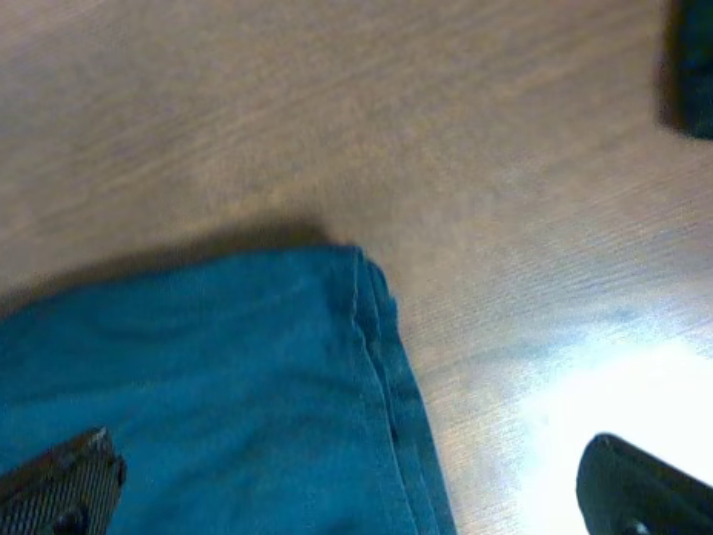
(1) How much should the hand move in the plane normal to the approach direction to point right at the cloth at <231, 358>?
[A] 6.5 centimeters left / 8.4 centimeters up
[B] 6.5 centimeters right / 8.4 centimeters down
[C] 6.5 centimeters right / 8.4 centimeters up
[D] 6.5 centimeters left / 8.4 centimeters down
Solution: D
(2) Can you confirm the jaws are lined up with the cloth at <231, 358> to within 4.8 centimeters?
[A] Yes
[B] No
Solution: B
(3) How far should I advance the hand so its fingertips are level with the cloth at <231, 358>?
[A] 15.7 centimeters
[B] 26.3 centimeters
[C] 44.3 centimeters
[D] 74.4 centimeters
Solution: A
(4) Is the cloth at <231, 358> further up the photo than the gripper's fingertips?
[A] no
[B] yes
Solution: B
